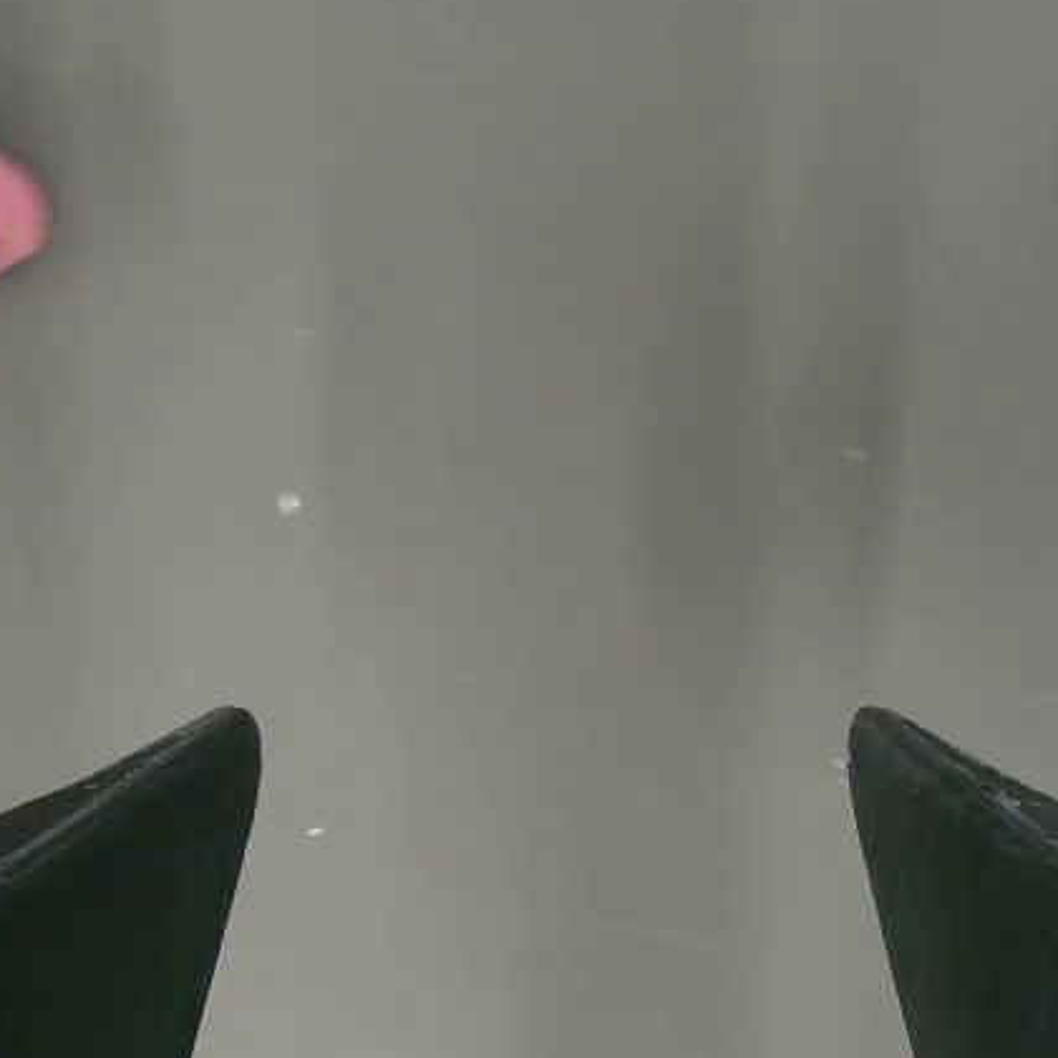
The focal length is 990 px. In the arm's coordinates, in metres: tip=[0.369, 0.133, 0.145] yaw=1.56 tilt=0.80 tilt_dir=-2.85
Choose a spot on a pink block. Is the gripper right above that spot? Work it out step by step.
Pink block: pixel (3, 210)
Spot straight below the gripper: (697, 614)
Gap right in the image ≈ -0.206 m
Gap up in the image ≈ 0.115 m
Image right, in the arm's axes = (cos(yaw), sin(yaw)) = (cos(1.56), sin(1.56)) = (0.011, 1.000)
Image up, in the arm's axes = (-sin(yaw), cos(yaw)) = (-1.000, 0.011)
Move = gap right * image right + gap up * image up = -0.206 * (0.011, 1.000) + 0.115 * (-1.000, 0.011) = (-0.117, -0.205) m
New position = tip + move = (0.369, 0.133) + (-0.117, -0.205) = (0.252, -0.072) m
Length of the move = sqrt((-0.117)^2 + (-0.205)^2) = 0.236 m
Lined up (within 0.02 m)? 0.236 >= 0.02, so no
